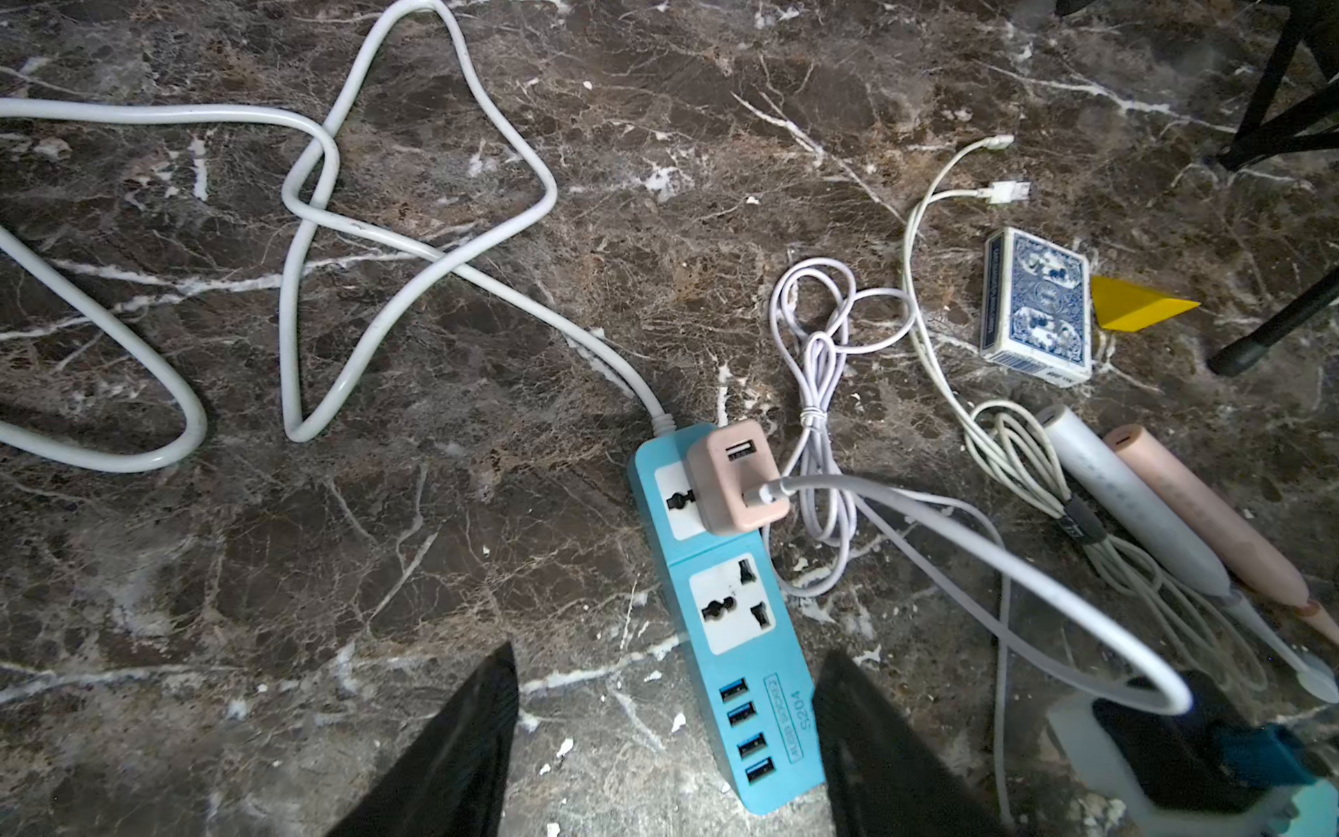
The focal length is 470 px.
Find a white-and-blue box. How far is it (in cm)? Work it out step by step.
Location: (1039, 300)
Endpoints: (1034, 376), (1042, 239)
Apparent span = √((1042 - 1034)² + (376 - 239)²) = 137 px
Physical span ≈ 9.4 cm
Distance from the camera = focal length × physical span / apparent span = 470 × 9.4 / 137 = 32.2 cm
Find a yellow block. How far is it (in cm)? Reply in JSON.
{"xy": [1127, 306], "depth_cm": 32.4}
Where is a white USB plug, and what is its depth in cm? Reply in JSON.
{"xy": [732, 466], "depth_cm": 18.8}
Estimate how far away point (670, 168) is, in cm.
31.7
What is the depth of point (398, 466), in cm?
23.9
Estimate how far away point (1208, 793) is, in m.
0.15
